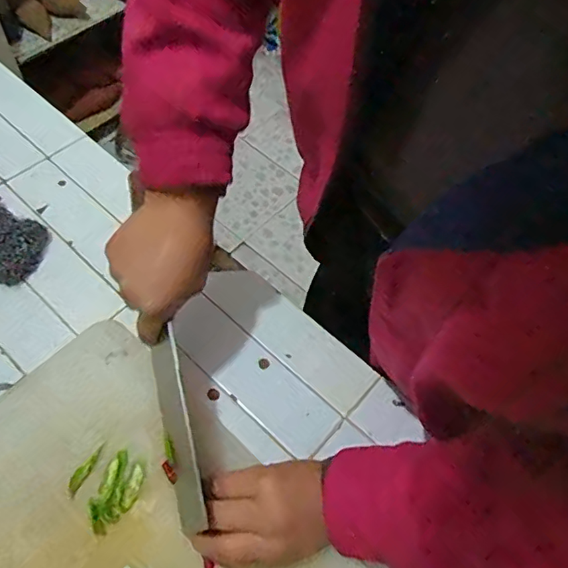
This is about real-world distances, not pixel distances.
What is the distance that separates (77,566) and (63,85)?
1224mm

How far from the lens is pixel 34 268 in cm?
54.6

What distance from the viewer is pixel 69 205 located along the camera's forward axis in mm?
593

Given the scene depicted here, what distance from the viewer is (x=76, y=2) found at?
125.0cm

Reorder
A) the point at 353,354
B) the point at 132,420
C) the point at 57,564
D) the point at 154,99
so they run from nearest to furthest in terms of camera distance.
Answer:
the point at 154,99, the point at 57,564, the point at 132,420, the point at 353,354

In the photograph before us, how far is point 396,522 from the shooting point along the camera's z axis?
1.244 ft

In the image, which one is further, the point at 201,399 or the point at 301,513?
the point at 201,399

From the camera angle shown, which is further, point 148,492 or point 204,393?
point 204,393

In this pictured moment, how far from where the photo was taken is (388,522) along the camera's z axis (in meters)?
0.382

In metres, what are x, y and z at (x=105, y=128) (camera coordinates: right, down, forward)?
(-0.548, -0.475, 1.549)

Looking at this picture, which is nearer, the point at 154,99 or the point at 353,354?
the point at 154,99

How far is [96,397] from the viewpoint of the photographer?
1.564 ft

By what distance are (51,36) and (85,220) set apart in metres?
0.904

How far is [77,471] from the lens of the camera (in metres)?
0.429

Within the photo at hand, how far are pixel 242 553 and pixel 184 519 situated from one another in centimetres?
6.1

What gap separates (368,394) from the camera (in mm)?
510

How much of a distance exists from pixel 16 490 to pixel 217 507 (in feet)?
0.566

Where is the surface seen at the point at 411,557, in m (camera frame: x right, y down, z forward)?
(0.088, 0.190, 0.373)

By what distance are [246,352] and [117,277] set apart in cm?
16.8

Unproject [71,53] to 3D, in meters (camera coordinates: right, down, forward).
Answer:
(-0.541, -0.586, 1.275)

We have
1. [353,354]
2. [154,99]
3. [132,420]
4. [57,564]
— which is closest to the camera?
[154,99]

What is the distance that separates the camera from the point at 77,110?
1.374m

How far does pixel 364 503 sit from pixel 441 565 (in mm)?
63
